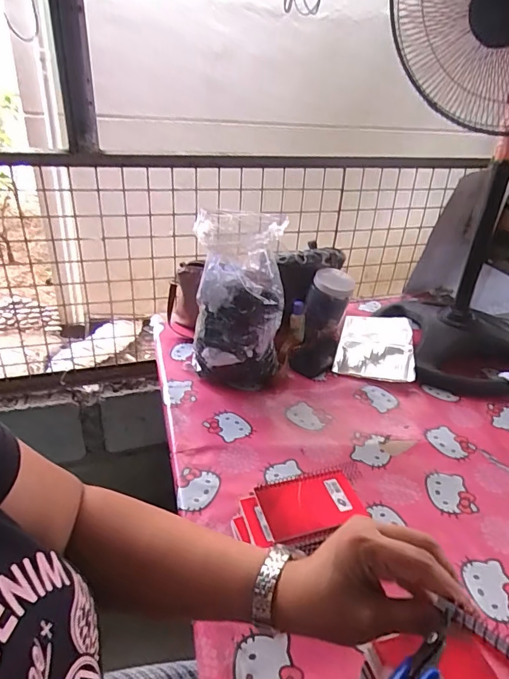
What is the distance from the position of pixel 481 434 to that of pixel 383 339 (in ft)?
1.62

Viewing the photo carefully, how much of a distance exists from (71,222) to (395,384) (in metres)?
0.79

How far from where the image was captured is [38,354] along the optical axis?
111.4 cm

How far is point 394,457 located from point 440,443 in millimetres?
103

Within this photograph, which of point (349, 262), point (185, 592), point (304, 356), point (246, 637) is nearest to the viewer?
point (185, 592)

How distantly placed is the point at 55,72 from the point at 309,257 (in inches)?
60.16

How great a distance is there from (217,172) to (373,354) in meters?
0.68

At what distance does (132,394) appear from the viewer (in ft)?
3.91

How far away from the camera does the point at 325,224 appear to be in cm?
116.6

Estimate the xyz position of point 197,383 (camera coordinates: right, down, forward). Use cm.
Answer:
(-11.7, 9.0, 91.3)

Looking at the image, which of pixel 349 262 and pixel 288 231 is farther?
pixel 349 262

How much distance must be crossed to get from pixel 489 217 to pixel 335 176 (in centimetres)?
47.8

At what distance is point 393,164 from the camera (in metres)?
1.14

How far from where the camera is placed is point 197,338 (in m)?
0.90

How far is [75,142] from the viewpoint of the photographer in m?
0.86

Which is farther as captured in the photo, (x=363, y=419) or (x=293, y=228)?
(x=293, y=228)

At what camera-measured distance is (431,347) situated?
40.81 inches

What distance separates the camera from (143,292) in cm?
110.6

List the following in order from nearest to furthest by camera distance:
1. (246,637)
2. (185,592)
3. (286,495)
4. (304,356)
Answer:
1. (185,592)
2. (246,637)
3. (286,495)
4. (304,356)

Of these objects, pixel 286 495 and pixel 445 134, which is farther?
pixel 445 134

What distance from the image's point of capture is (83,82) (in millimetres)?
800

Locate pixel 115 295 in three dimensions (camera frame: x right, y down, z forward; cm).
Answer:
(-34.2, -10.8, 109.6)

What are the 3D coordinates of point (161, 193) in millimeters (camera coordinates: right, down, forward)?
(-208, -326, 994)
